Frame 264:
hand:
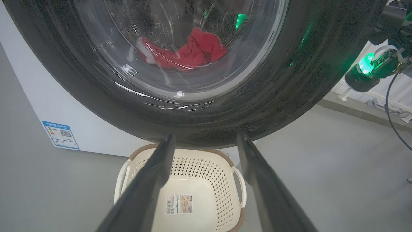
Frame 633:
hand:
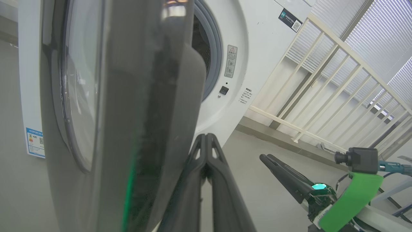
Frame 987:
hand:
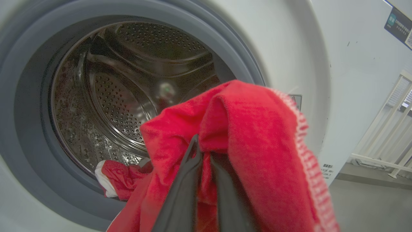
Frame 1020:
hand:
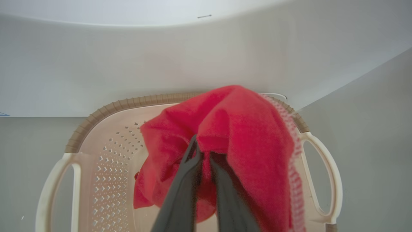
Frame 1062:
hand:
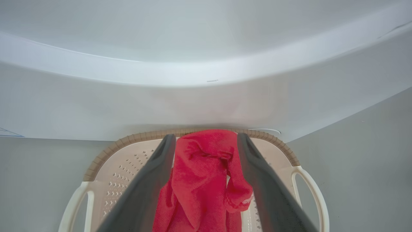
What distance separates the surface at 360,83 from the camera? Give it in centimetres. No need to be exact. 16
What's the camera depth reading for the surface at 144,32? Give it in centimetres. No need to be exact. 12
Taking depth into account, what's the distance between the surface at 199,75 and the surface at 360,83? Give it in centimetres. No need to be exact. 17
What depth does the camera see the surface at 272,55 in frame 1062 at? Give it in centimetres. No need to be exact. 13
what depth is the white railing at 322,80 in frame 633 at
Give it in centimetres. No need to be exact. 129
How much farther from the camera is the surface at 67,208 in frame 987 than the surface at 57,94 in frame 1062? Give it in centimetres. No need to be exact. 6
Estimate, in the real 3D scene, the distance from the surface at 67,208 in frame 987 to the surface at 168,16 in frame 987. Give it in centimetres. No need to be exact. 29
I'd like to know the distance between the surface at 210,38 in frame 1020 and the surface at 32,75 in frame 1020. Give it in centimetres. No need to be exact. 20
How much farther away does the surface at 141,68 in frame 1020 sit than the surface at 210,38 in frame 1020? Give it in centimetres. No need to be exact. 3
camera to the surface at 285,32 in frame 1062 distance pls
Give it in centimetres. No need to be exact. 12
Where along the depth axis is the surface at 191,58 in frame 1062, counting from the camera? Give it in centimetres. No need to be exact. 14
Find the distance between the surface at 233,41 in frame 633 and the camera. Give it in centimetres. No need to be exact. 39
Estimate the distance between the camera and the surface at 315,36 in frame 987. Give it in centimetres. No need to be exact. 15
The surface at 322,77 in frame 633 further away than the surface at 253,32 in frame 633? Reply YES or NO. YES.
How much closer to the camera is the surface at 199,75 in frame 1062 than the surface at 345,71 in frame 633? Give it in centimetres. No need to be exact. 110
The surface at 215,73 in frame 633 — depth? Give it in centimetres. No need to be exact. 42
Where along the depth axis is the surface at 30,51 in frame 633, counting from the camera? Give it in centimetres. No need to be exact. 33
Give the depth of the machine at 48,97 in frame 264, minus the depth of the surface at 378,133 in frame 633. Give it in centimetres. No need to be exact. -124
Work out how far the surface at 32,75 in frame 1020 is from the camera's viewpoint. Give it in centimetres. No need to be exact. 16
